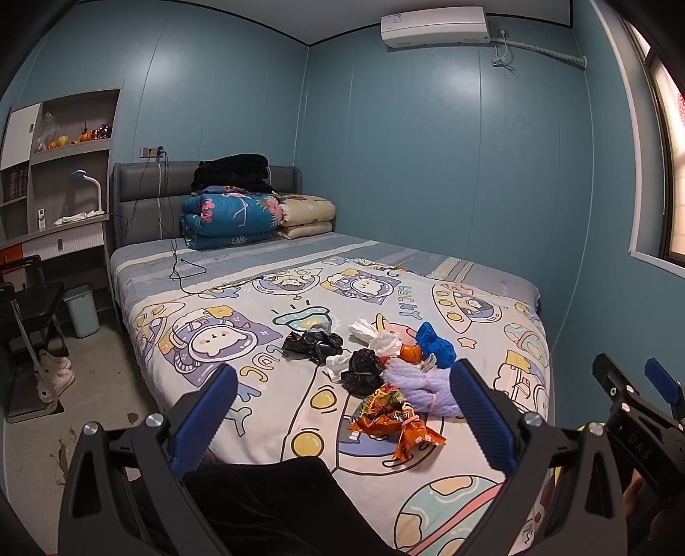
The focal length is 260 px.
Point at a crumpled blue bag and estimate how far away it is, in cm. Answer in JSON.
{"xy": [436, 344], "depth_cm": 52.4}
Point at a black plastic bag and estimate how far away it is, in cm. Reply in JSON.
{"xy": [312, 344], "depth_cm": 53.0}
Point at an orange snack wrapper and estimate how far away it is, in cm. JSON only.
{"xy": [398, 424], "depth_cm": 32.2}
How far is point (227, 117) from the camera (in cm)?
178.6
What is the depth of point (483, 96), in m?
1.315
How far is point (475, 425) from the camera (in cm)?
8.5
